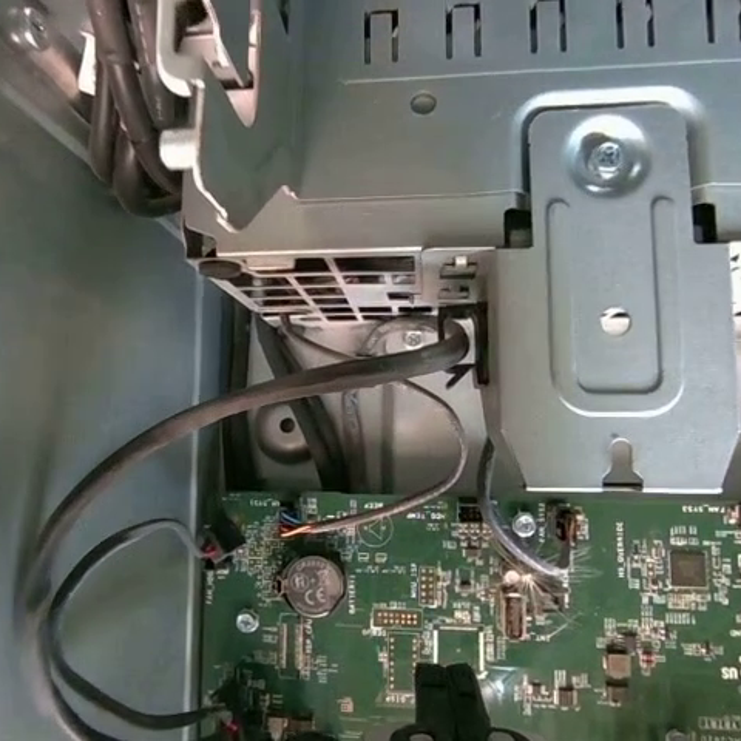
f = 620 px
1. Could you figure out which of the green circuit board and the grey metal bracket at 613,392 is farther away?
[1] the green circuit board
[2] the grey metal bracket
1
2. how long the grey metal bracket at 613,392 in real life
[1] 3.9 cm
[2] 17.4 cm
[3] 1.8 cm
[4] 8.2 cm
4
3. Tell me the width of the grey metal bracket at 613,392 in the real world.
[1] 9.5 cm
[2] 18.3 cm
[3] 5.0 cm
[4] 2.6 cm
3
